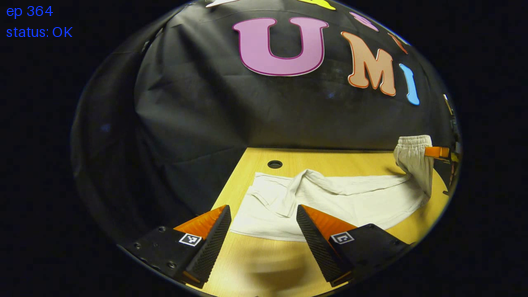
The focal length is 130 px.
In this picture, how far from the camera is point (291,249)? The estimated depth of point (291,249) from the camera is 17.4 centimeters.
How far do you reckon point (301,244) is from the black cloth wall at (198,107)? The direct distance between point (301,244) and the black cloth wall at (198,107) works out to 54.3 centimeters.
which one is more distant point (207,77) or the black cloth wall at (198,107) Between point (207,77) and the black cloth wall at (198,107), the greater distance from the camera belongs to the black cloth wall at (198,107).
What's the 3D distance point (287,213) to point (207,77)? In the real scene, point (287,213) and point (207,77) are separated by 50.6 centimeters, point to point.
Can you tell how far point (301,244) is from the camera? In camera coordinates, point (301,244) has a depth of 18.1 centimeters.
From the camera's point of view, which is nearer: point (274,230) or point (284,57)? Out of point (274,230) and point (284,57), closest to the camera is point (274,230).
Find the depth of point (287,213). The camera is separated from point (287,213) by 24.8 centimeters.
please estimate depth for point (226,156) Point (226,156) has a depth from the camera of 54.8 centimeters.
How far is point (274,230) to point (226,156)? The segment joining point (274,230) and point (226,156) has a length of 41.2 centimeters.
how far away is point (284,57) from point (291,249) The Euclidean distance from point (291,249) to point (284,57) measures 55.6 centimeters.
